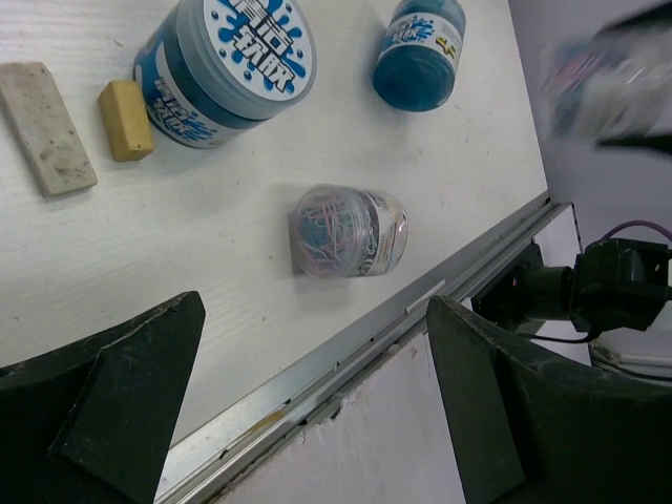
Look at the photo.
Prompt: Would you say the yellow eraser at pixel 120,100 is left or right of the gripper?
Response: left

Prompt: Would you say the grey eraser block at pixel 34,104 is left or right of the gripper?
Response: left

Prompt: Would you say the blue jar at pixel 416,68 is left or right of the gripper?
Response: right

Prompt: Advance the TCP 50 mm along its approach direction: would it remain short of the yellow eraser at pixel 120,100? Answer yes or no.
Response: yes

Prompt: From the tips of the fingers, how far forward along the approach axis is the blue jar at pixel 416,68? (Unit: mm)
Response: ~230 mm

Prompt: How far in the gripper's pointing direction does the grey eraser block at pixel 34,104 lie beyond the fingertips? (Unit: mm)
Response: ~73 mm

